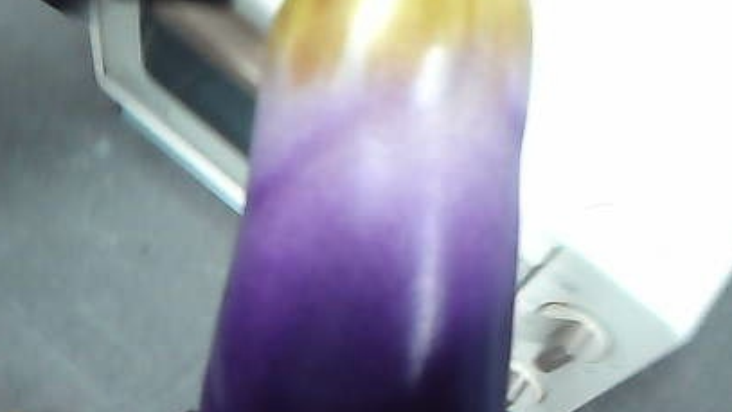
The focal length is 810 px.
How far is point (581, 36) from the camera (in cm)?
39.8
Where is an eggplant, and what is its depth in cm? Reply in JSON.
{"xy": [371, 351], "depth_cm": 8.4}
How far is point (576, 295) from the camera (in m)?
0.36
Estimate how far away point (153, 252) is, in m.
0.53
